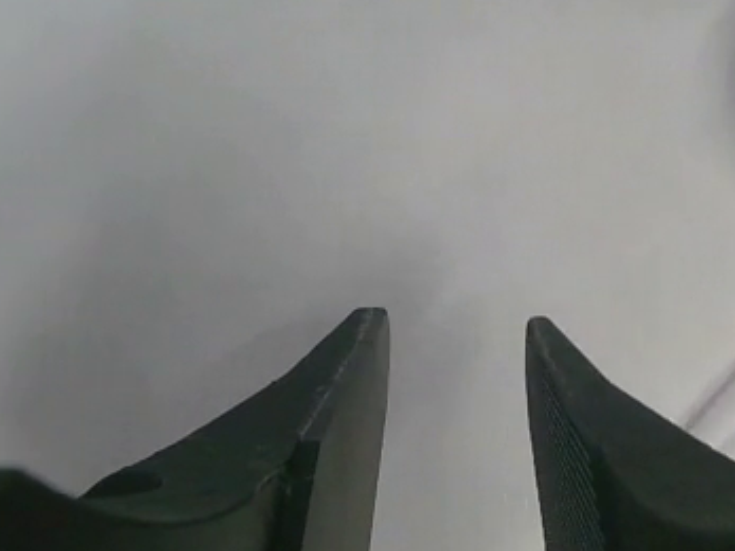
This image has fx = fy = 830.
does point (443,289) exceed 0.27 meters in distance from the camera no
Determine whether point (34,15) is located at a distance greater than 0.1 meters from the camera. yes
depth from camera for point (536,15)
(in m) 0.168 meters
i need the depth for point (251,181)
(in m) 0.169 meters
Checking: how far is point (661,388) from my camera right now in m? 0.194 meters
